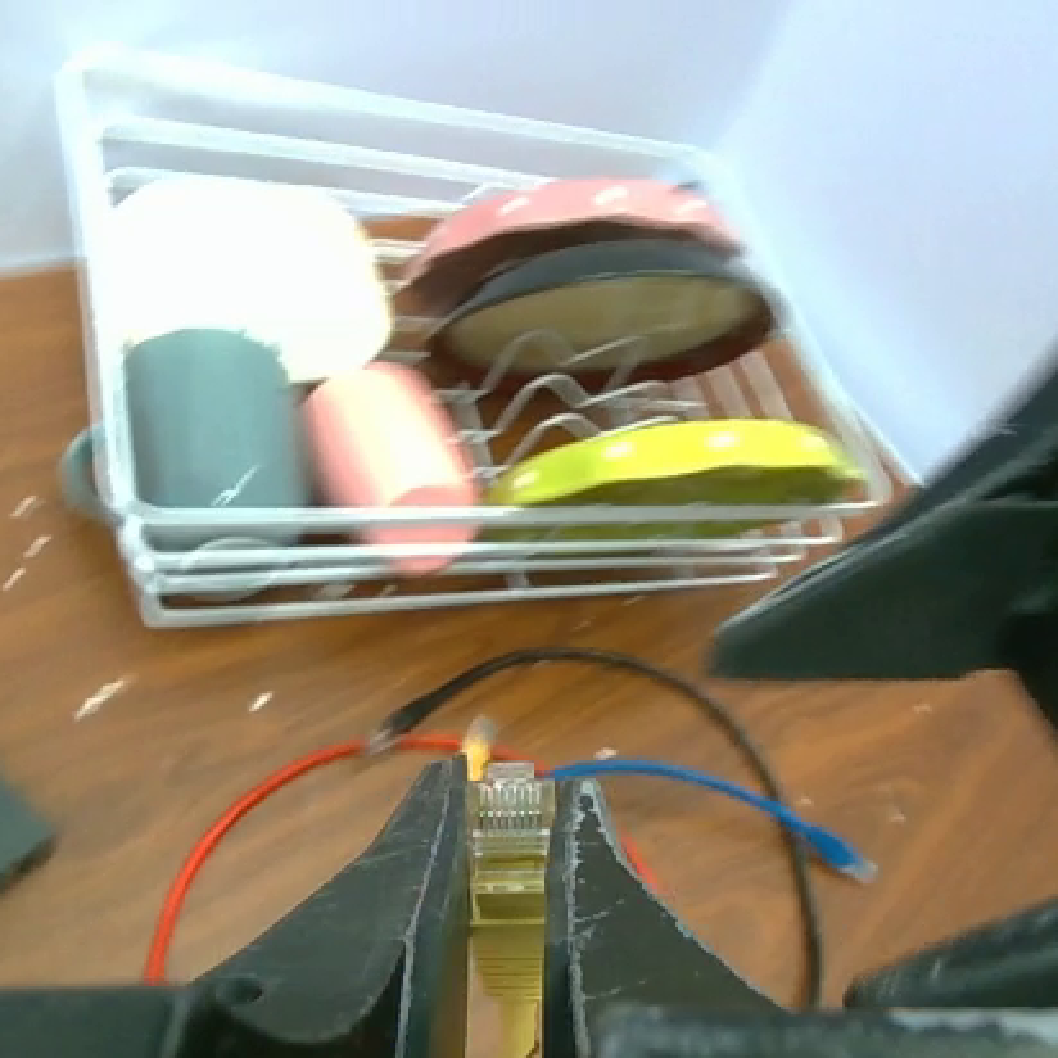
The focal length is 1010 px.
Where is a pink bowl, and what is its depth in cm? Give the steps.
Position in the image: (494, 232)
Opposite edges: (407, 268), (708, 202)
Span in pixels = sqrt((708 - 407)**2 + (268 - 202)**2) = 308 px
Actual span ~ 16.9 cm
Depth = focal length * actual span / span in pixels = 1010 * 16.9 / 308 = 55.4 cm
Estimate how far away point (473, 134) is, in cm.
70.6
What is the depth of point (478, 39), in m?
0.645
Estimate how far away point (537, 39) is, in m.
0.672
